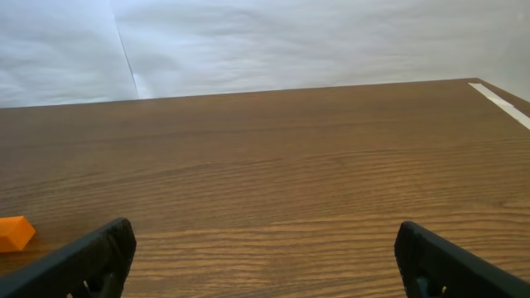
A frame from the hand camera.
side-to-side offset of the orange block at (12, 233) from fingertips
Use inches.
left by 10.4 in
Along the tool's pointing axis, how far past the tip is the orange block at (12, 233)? Use inches.
5.1 in
